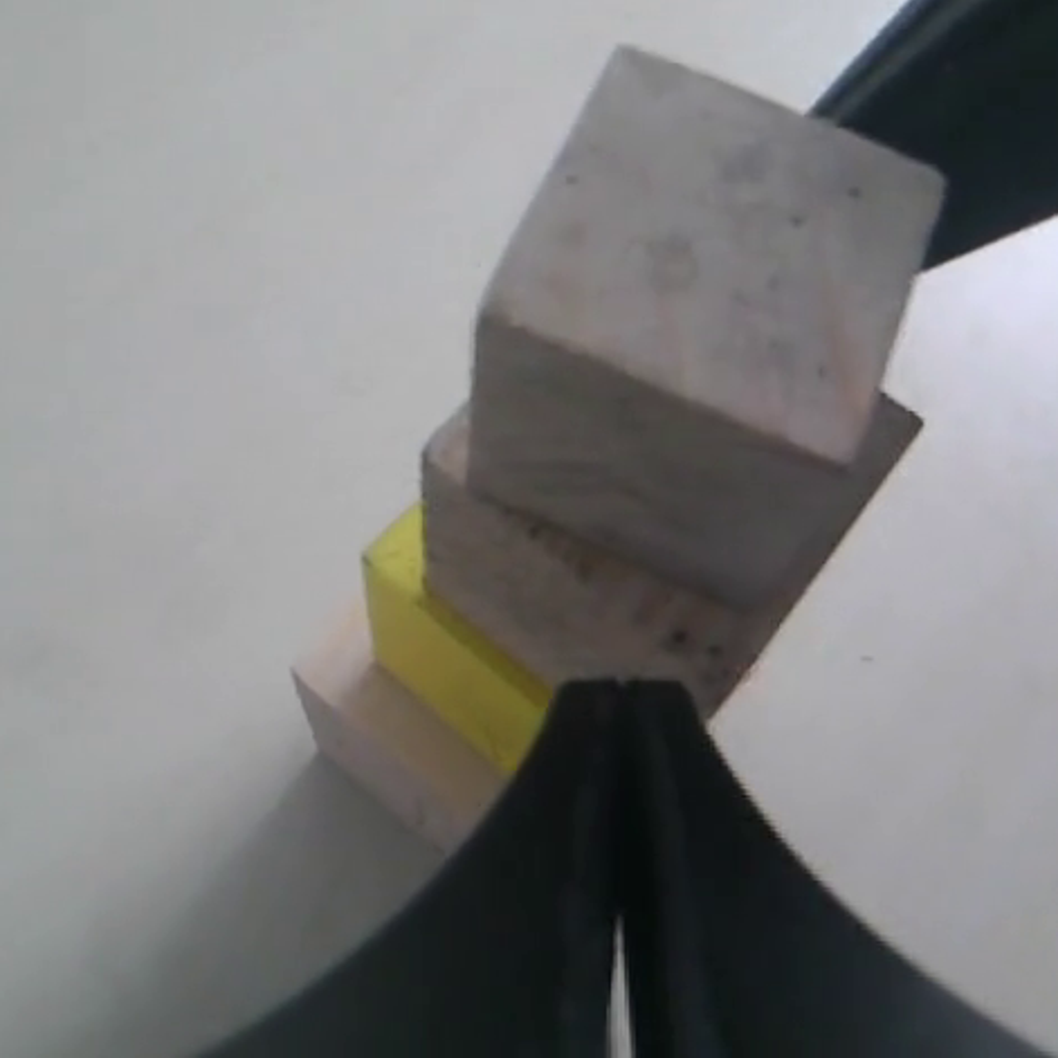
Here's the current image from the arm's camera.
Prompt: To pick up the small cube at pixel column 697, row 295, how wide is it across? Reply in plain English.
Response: Something like 3.8 cm.

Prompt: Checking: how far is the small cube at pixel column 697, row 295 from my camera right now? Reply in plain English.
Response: 10.6 cm or so.

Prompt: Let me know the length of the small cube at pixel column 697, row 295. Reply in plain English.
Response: About 5.4 cm, I think.

